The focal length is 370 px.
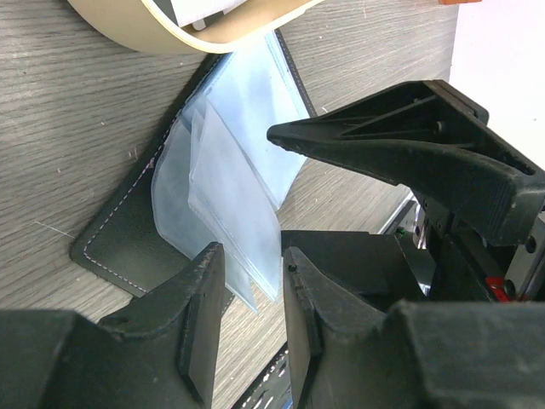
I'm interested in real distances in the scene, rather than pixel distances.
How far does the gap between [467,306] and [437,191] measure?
10.3cm

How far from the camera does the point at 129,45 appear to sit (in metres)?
0.124

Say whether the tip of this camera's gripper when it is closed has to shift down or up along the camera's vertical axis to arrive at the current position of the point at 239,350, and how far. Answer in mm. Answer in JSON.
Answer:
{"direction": "down", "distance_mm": 81}

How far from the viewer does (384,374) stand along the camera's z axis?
0.041 m

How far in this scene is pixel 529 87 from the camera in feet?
1.907

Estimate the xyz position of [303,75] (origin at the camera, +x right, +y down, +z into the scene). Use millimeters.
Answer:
(20, -85, 245)

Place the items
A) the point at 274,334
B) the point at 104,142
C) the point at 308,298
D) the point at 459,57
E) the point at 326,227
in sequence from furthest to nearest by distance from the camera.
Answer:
the point at 459,57 > the point at 326,227 > the point at 274,334 > the point at 104,142 > the point at 308,298

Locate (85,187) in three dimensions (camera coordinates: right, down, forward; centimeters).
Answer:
(-7.0, -0.6, 13.4)

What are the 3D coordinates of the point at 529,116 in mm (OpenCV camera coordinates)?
(409, -141, 599)

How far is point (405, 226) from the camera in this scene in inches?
20.61

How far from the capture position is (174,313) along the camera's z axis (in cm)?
7.7

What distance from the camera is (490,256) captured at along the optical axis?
0.501ft

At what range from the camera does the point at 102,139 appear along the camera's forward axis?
0.446ft

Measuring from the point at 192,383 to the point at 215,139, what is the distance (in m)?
0.119

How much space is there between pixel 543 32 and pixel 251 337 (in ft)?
1.969

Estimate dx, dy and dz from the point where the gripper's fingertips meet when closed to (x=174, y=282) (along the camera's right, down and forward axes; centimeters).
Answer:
(-1.8, 0.3, -4.9)

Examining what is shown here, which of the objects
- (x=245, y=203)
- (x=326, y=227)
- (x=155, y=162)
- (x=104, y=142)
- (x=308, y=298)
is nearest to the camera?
(x=308, y=298)

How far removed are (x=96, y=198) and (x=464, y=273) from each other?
0.150m

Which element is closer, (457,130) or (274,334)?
(457,130)

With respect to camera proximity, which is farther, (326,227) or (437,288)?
(326,227)

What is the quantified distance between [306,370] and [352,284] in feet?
0.393

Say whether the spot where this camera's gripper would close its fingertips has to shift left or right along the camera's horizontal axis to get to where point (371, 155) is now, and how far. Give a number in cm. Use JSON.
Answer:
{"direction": "right", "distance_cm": 4.8}

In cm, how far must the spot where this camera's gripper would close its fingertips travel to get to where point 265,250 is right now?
4.0

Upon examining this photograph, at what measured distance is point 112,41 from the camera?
132 mm

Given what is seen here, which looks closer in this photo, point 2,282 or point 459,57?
point 2,282

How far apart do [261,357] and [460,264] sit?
173mm

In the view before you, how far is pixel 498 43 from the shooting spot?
0.575 m
